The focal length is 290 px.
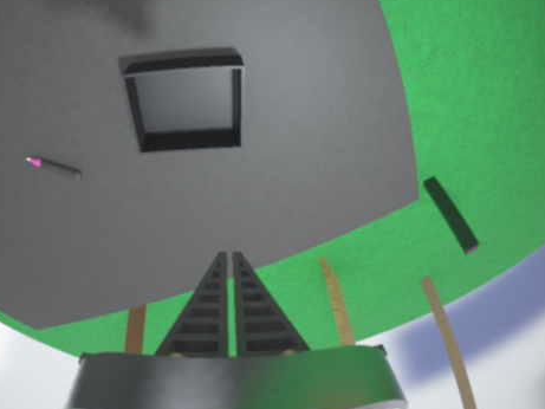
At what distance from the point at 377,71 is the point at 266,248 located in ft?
1.301

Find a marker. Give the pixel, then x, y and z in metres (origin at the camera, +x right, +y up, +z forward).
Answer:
(57, 168), at (-0.327, 0.053, 0.353)

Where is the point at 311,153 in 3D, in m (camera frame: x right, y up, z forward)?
(0.060, 0.077, 0.433)

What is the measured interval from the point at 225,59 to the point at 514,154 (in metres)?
2.237

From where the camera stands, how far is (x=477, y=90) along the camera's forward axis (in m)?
1.169

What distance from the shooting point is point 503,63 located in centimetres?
106.1

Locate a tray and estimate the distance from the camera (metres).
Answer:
[186, 103], 0.338 metres

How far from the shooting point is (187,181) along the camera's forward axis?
1.422 ft

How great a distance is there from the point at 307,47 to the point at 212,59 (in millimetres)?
117

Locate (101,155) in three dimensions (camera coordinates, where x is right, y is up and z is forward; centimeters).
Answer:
(-25.1, 7.1, 36.9)

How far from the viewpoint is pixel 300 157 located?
0.437 metres

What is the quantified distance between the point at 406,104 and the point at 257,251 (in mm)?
397

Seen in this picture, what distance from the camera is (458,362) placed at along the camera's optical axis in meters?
1.997

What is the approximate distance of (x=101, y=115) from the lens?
0.324 metres

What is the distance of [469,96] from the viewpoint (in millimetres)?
1191

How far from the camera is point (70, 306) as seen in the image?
2.331ft
